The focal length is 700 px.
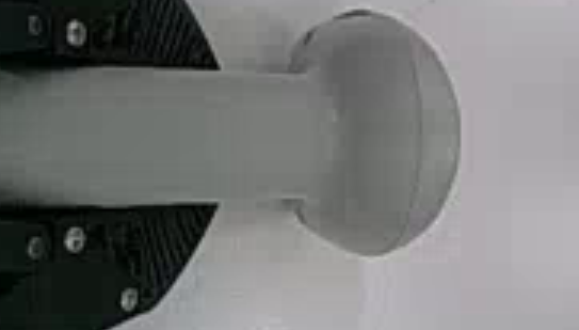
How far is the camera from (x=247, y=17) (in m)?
0.242

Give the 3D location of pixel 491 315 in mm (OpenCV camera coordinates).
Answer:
(98, 74, 330)

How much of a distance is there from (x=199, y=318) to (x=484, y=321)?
6.21 inches

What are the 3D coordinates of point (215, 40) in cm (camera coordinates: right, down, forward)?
(-2.3, -4.1, 23.3)

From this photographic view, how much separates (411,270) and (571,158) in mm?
160

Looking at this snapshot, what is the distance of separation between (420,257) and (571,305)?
0.142m

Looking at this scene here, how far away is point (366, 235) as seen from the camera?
0.747 ft

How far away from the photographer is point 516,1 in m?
0.360

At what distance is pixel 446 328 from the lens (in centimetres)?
30.6

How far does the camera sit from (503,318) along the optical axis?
0.337 meters

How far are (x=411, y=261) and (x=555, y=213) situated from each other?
13.0 cm

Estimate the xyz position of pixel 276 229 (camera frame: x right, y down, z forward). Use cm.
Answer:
(-0.3, 2.2, 24.7)

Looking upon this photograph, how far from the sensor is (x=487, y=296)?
0.329m

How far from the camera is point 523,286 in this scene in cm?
35.1

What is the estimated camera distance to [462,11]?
0.325 meters

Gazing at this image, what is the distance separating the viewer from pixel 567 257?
38.4 centimetres

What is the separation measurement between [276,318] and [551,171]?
0.206 m
